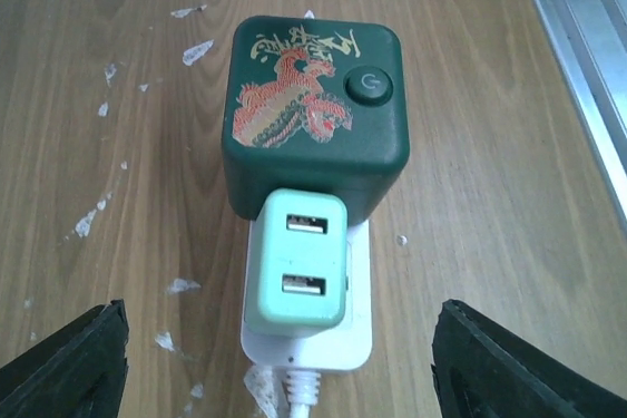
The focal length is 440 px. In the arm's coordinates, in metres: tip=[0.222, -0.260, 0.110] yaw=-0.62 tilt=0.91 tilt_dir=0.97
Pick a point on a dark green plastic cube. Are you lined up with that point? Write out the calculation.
Dark green plastic cube: at (315, 122)
Going straight down, the gripper lands at: (285, 355)
Error right in the image ≈ 0.011 m
Error up in the image ≈ 0.059 m
Image right, in the arm's axes = (cos(yaw), sin(yaw)) = (cos(-0.62), sin(-0.62)) = (0.814, -0.581)
Image up, in the arm's axes = (-sin(yaw), cos(yaw)) = (0.581, 0.814)
Move = error right × image right + error up × image up = 0.011 × (0.814, -0.581) + 0.059 × (0.581, 0.814) = (0.043, 0.042) m
Target = tip + move = (0.222, -0.260) + (0.043, 0.042) = (0.265, -0.218) m
Distance to move = √(0.043² + 0.042²) = 0.060 m
Lined up (within 0.02 m)? 0.060 ≥ 0.02, so no
